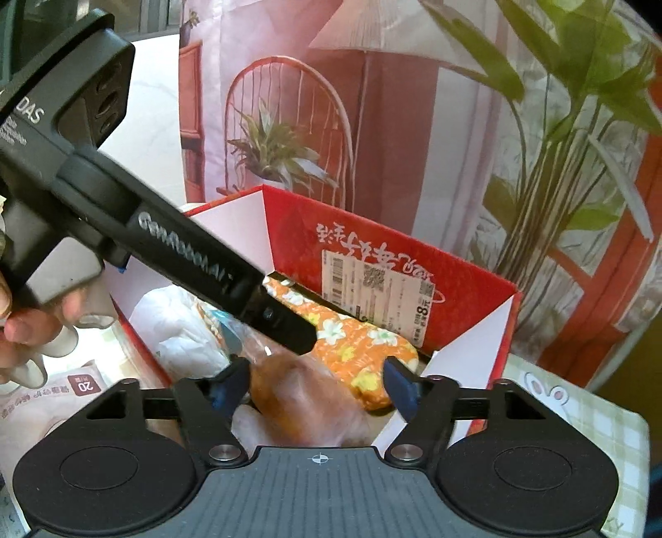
A string stretched from pixel (287, 263) to pixel (320, 329) would measure 11.1 cm.
The photo places pixel (396, 172) at a depth of 43.4 cm.
When pixel (291, 75) and pixel (320, 329) are compared by distance to the camera, the closer is pixel (320, 329).
